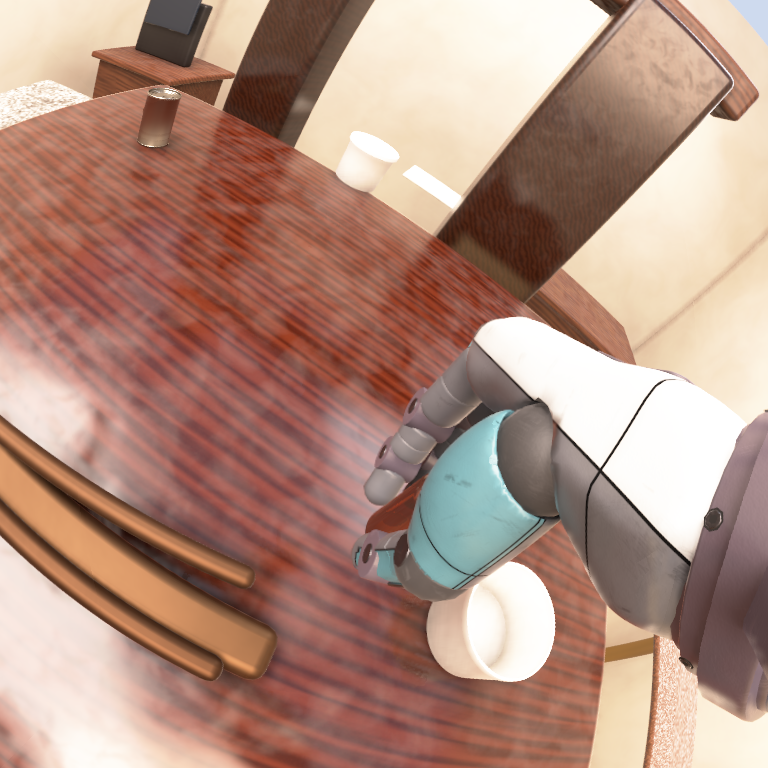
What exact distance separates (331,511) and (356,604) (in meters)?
0.084

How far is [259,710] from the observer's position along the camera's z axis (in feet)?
0.676

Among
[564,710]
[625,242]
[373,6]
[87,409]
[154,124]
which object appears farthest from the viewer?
[625,242]

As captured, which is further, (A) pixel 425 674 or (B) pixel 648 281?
(B) pixel 648 281

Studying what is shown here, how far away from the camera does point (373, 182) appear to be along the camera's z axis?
710 millimetres

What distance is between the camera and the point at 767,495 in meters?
0.037

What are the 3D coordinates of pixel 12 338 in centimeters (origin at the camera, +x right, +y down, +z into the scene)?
(-33.4, -4.1, 24.7)

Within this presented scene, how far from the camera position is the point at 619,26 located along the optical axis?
445 millimetres

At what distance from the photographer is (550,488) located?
0.086 metres

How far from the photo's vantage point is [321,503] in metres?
0.332

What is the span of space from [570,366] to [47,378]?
36.9 cm

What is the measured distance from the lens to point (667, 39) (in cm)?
42.0

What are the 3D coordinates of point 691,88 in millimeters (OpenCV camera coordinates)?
(613, -589, 466)

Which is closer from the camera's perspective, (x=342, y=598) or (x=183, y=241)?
(x=342, y=598)

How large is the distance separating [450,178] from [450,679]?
2.333 meters

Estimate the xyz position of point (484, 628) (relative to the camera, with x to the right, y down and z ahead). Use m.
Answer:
(0.098, 0.238, 0.329)

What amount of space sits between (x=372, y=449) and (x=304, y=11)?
0.875 meters

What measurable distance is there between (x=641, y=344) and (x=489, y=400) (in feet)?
9.289

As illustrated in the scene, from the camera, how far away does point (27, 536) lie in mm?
164

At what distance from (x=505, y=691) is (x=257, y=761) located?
0.242m

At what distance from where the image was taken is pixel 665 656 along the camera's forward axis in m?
0.462

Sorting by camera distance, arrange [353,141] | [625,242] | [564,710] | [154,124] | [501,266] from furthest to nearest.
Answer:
1. [625,242]
2. [501,266]
3. [353,141]
4. [154,124]
5. [564,710]
